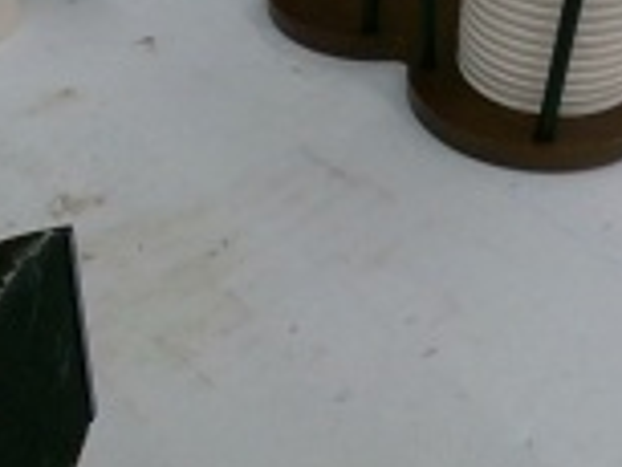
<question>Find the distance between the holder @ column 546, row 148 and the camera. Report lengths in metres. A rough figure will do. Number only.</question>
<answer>0.33</answer>
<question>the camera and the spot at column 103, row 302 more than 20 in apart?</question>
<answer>No.</answer>
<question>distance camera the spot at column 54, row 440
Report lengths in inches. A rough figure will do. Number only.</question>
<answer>4</answer>
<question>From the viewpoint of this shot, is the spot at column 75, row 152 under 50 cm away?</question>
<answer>Yes.</answer>
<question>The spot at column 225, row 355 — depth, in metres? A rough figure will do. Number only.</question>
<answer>0.28</answer>
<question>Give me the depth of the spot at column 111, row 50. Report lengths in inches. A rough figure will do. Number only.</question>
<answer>16</answer>
